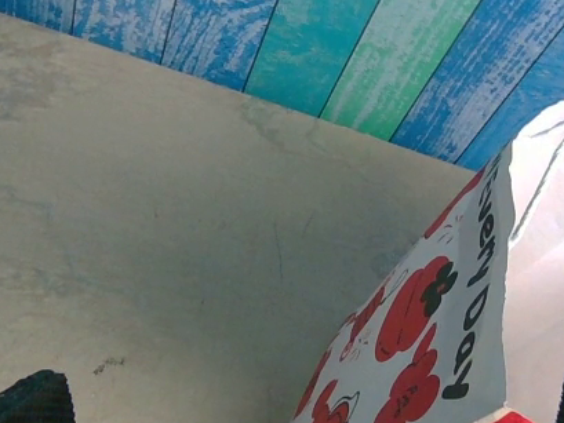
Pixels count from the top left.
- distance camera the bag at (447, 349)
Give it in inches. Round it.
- The camera is 7 in from the bag at (447, 349).
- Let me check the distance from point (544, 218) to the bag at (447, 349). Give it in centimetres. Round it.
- That's roughly 14 cm.
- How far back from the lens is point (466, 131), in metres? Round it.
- 0.65 m or so.
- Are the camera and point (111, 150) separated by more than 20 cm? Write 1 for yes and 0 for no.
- 1
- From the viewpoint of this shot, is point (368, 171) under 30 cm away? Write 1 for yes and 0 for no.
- 0
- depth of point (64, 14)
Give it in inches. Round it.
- Approximately 22 in.
